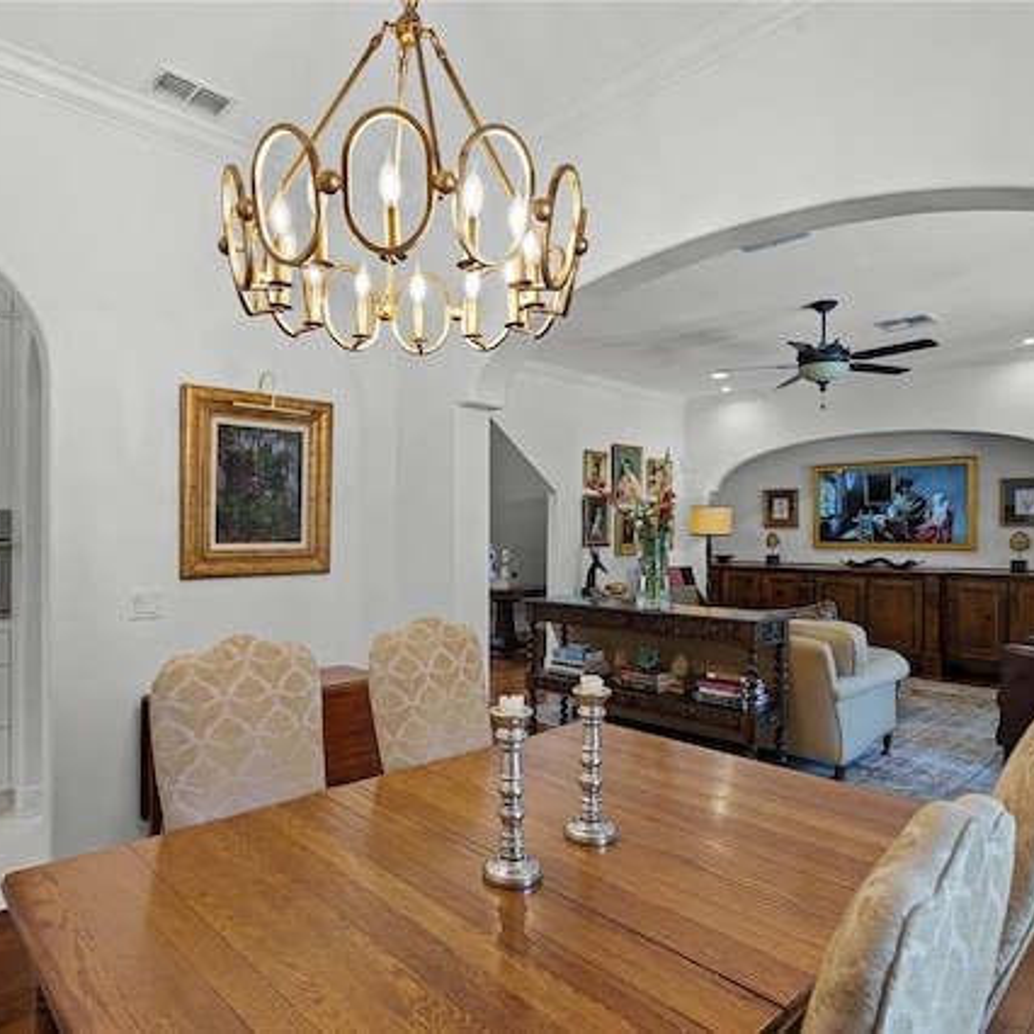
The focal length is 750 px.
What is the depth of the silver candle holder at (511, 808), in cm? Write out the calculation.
Opposite edges: (512, 693), (512, 890)
Real span ≈ 36.6 cm
Span in pixels = 890 - 693 = 197 px
Distance from the camera = focal length * real span / span in pixels = 750 * 36.6 / 197 = 139.3 cm
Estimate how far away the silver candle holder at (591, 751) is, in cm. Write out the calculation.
Opposite edges: (591, 674), (590, 846)
Real span ≈ 36.4 cm
Span in pixels = sqrt((591 - 590)^2 + (846 - 674)^2) = 172 px
Distance from the camera = focal length * real span / span in pixels = 750 * 36.4 / 172 = 158.7 cm
